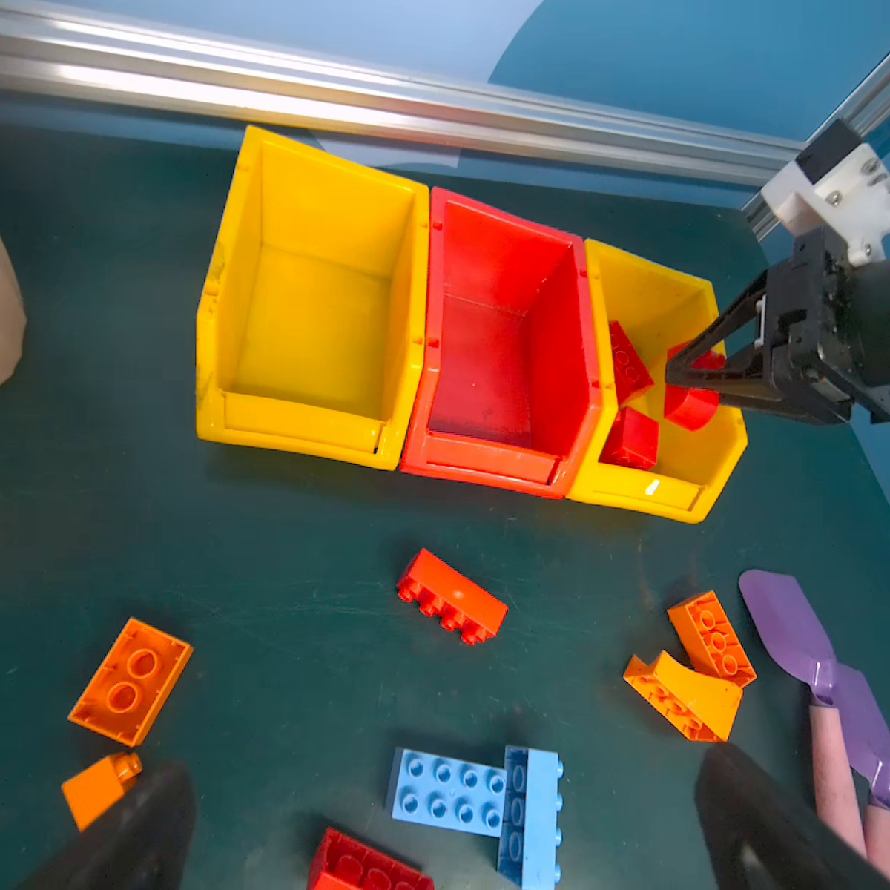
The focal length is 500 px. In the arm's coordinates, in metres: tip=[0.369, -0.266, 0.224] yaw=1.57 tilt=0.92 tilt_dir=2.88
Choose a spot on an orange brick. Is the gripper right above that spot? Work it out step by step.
Orange brick: at (701, 622)
Where the gripper would land: (306, 743)
Error right in the picture ~ 0.271 m
Error up in the picture ~ 0.069 m
Picture right, in the arm's axes = (cos(yaw), sin(yaw)) = (cos(1.57), sin(1.57)) = (0.001, 1.000)
Picture up, in the arm's axes = (-sin(yaw), cos(yaw)) = (-1.000, 0.001)
Move = error right * picture right + error up * picture up = 0.271 * (0.001, 1.000) + 0.069 * (-1.000, 0.001) = (-0.069, 0.271) m
New position = tip + move = (0.369, -0.266) + (-0.069, 0.271) = (0.300, 0.005) m
Length of the move = sqrt((-0.069)**2 + 0.271**2) = 0.280 m
Lined up (within 0.02 m)? 0.280 >= 0.02, so no
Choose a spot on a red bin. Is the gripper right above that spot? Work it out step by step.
Red bin: at (508, 409)
Where the gripper would land: (306, 743)
Error right in the picture ~ 0.133 m
Error up in the picture ~ 0.217 m
Picture right, in the arm's axes = (cos(yaw), sin(yaw)) = (cos(1.57), sin(1.57)) = (0.001, 1.000)
Picture up, in the arm's axes = (-sin(yaw), cos(yaw)) = (-1.000, 0.001)
Move = error right * picture right + error up * picture up = 0.133 * (0.001, 1.000) + 0.217 * (-1.000, 0.001) = (-0.217, 0.133) m
New position = tip + move = (0.369, -0.266) + (-0.217, 0.133) = (0.152, -0.133) m
Length of the move = sqrt((-0.217)**2 + 0.133**2) = 0.255 m
Lined up (within 0.02 m)? 0.255 >= 0.02, so no
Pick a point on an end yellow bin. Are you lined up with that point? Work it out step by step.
End yellow bin: at (315, 285)
Where the gripper would land: (306, 743)
Error right in the picture ~ -0.022 m
Error up in the picture ~ 0.289 m
Picture right, in the arm's axes = (cos(yaw), sin(yaw)) = (cos(1.57), sin(1.57)) = (0.001, 1.000)
Picture up, in the arm's axes = (-sin(yaw), cos(yaw)) = (-1.000, 0.001)
Move = error right * picture right + error up * picture up = -0.022 * (0.001, 1.000) + 0.289 * (-1.000, 0.001) = (-0.289, -0.022) m
New position = tip + move = (0.369, -0.266) + (-0.289, -0.022) = (0.080, -0.288) m
Length of the move = sqrt((-0.289)**2 + (-0.022)**2) = 0.290 m
Lined up (within 0.02 m)? 0.290 >= 0.02, so no
